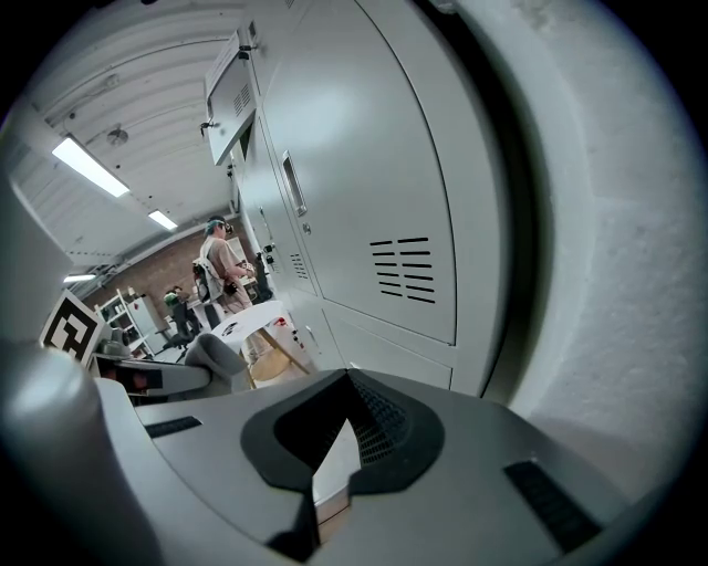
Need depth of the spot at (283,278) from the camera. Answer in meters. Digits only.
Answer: 0.566
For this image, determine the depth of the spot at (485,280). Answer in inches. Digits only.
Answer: 3.9
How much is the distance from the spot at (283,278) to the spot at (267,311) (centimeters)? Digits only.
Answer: 68.6
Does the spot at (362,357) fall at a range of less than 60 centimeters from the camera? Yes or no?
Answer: yes
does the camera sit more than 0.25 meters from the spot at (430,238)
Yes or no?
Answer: no
